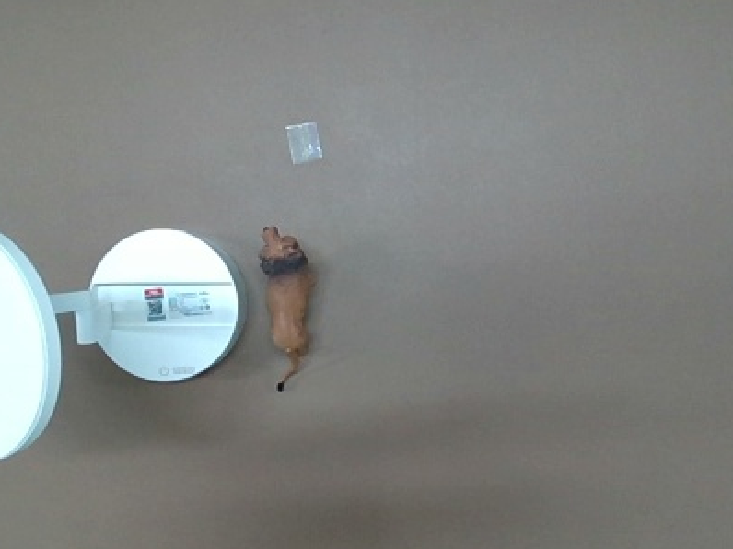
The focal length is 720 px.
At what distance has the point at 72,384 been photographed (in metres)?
0.574

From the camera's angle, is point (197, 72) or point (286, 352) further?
point (197, 72)

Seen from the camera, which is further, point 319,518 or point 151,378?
point 319,518

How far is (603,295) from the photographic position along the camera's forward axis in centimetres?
56.4

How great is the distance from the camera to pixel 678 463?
0.565 m

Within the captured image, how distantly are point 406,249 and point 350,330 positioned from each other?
0.078 m

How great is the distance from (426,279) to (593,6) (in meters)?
0.244

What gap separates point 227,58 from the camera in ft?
1.861

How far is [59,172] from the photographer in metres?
0.572

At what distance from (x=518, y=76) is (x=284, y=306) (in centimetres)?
25.3

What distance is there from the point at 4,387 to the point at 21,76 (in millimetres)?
341

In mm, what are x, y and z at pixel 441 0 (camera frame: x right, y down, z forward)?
(57, -210, 563)

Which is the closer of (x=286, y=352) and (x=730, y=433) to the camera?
(x=286, y=352)

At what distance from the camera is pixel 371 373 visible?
1.867 feet

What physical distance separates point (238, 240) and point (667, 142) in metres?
0.342

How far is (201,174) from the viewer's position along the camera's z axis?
570 millimetres

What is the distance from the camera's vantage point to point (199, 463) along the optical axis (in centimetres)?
57.3

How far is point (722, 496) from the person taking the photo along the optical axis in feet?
1.852

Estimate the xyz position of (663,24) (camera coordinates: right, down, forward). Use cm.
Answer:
(22.6, -18.9, 55.9)

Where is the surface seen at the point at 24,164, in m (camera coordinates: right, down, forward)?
(-0.278, -0.089, 0.572)

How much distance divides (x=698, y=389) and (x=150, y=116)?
48.4 centimetres
